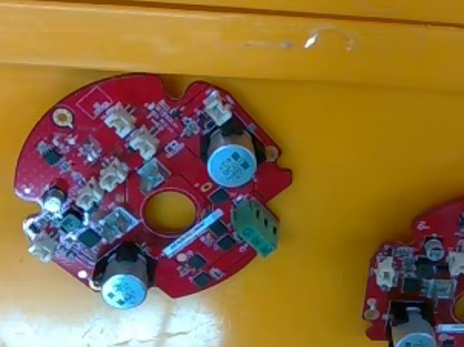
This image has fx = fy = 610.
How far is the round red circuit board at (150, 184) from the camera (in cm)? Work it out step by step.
Physical size: about 8.6 cm
Opposite edges: (16, 166), (268, 200)
Apparent size = sqrt((268 - 16)^2 + (200 - 166)^2) = 254 px
Depth = focal length * physical size / apparent size = 610 * 8.6 / 254 = 20.7 cm
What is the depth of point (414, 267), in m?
0.227
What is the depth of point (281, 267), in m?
0.237
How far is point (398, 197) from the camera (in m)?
0.227
